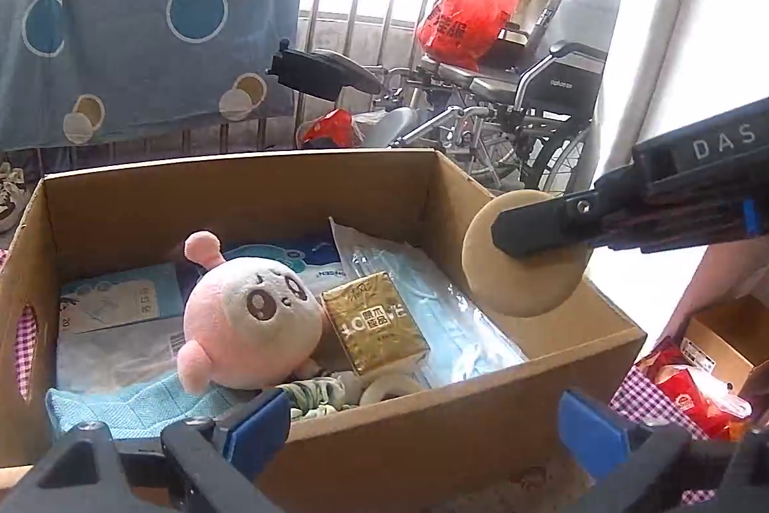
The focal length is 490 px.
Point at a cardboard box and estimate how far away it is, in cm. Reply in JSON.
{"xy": [393, 455], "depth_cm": 22.6}
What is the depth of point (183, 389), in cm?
27.3
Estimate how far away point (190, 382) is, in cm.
25.5
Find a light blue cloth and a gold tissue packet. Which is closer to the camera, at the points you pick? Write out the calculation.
Light blue cloth: pixel (119, 404), depth ~ 24.4 cm
Gold tissue packet: pixel (374, 323), depth ~ 33.5 cm
Comparison: 24.4 < 33.5
Closer to the camera: light blue cloth
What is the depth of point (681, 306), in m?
1.077
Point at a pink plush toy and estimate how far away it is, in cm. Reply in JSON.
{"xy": [247, 315], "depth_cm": 27.1}
